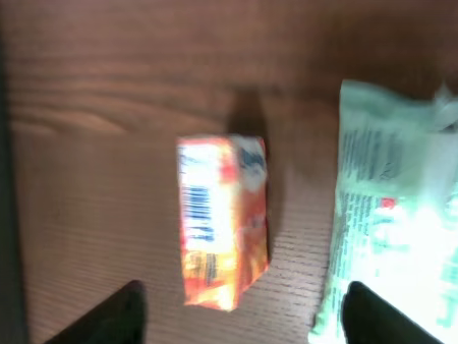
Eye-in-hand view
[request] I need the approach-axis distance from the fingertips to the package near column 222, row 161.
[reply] The along-axis distance from the fingertips to the package near column 222, row 161 works out to 0.049 m.
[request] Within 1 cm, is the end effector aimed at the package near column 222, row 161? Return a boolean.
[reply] false
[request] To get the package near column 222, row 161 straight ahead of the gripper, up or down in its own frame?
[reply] In gripper coordinates, pointing straight at the package near column 222, row 161 requires the gripper to move up.
